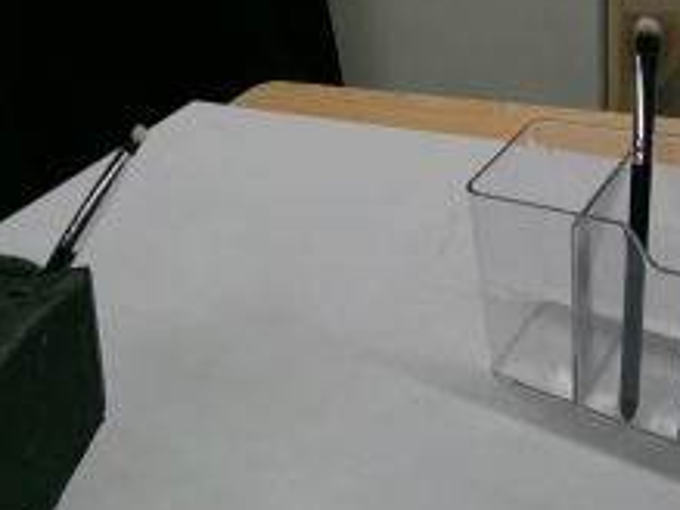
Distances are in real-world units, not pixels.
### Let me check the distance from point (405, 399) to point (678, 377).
About 11.6 centimeters

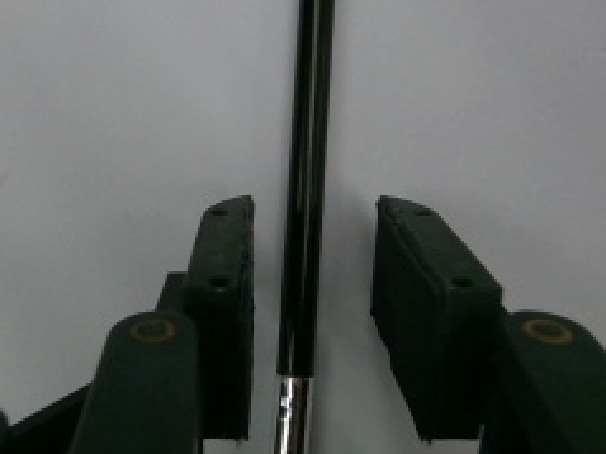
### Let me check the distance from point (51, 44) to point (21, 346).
About 6.7 centimeters

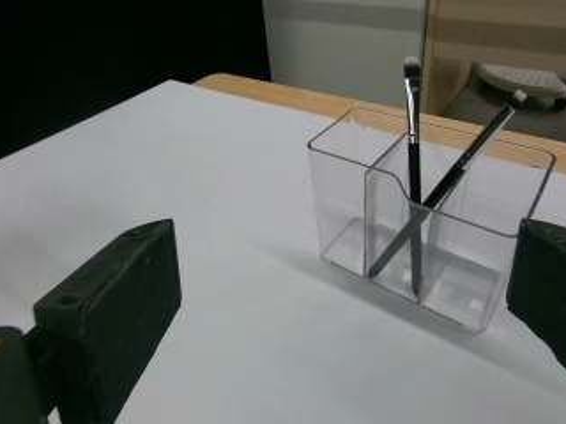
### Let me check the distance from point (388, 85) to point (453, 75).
About 35.8 centimeters

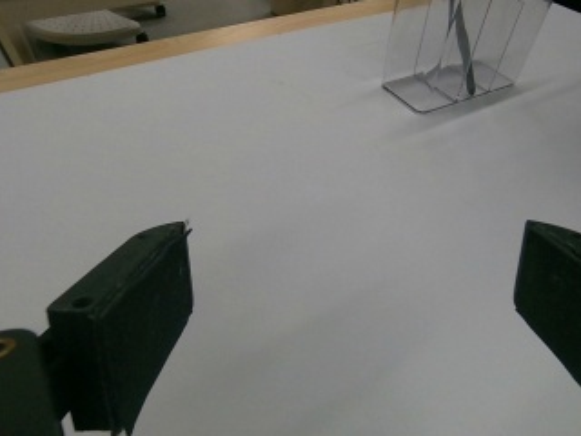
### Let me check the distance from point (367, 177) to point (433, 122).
About 9.6 centimeters

